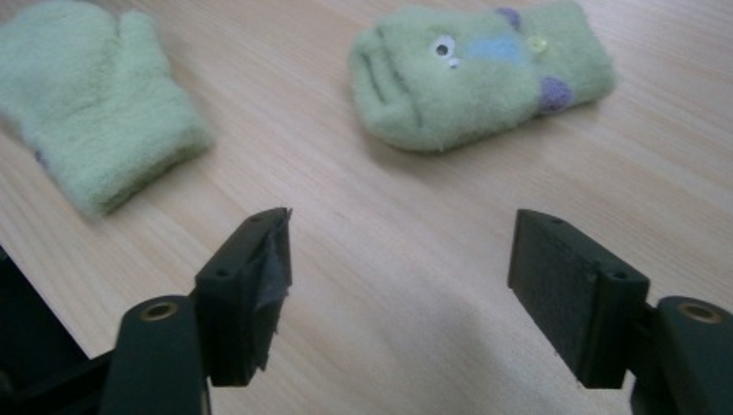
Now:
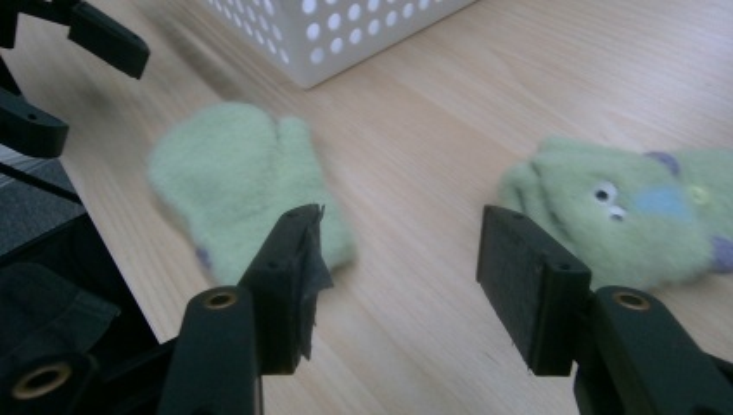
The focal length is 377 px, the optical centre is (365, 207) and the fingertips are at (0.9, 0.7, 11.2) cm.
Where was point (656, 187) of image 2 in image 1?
[493, 36]
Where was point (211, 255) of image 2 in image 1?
[45, 151]
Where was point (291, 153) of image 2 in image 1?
[131, 45]
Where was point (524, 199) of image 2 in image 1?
[370, 64]
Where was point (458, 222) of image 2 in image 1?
[318, 101]
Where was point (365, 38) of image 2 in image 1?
out of view
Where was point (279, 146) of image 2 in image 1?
[118, 40]
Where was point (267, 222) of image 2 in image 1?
[104, 114]
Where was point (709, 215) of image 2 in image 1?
[545, 60]
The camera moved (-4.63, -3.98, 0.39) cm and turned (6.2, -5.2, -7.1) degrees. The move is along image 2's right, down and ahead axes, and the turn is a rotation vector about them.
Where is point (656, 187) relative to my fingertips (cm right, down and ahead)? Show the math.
Same point in image 1: (493, 36)
Lens distortion: small
With the camera's turn undone = (493, 36) rotated by (-6.2, 5.2, 7.1) degrees = (544, 96)
Shift in x = 544 - 656 = -112 px
Pixels from centre = 544 - 365 = 179 px
Depth = (focal length * move right - pixels from centre * move ahead) / shift = (377 * (-4.63) - 179 * 0.39) / (-112) = (-1745.51 - 69.81) / (-112) = -1815.32 / (-112) = 16.2 cm
Right of the camera = (x - centre x) * depth / focal length = (656 - 365) * 16.2 / 377 = 12.5 cm
Down from the camera = (y - centre y) * depth / focal length = (187 - 207) * 16.2 / 377 = -0.9 cm
Offset = (right, down, depth) - fingertips = (12.5, -0.9, 16.2) - (0.9, 0.7, 11.2) = (11.6, -1.6, 5.0) cm
Between the fingers? no
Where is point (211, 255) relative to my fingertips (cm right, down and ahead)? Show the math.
Same point in image 1: (45, 151)
Lens distortion: small
With the camera's turn undone = (45, 151) rotated by (-6.2, 5.2, 7.1) degrees = (110, 161)
Shift in x = 110 - 211 = -101 px
Pixels from centre = 110 - 365 = -255 px
Depth = (focal length * move right - pixels from centre * move ahead) / shift = (377 * (-4.63) - (-255) * 0.39) / (-101) = (-1745.51 - (-99.45)) / (-101) = -1646.06 / (-101) = 16.3 cm
Right of the camera = (x - centre x) * depth / focal length = (211 - 365) * 16.3 / 377 = -6.7 cm
Down from the camera = (y - centre y) * depth / focal length = (255 - 207) * 16.3 / 377 = 2.1 cm
Offset = (right, down, depth) - fingertips = (-6.7, 2.1, 16.3) - (0.9, 0.7, 11.2) = (-7.6, 1.4, 5.1) cm
Between the fingers? no
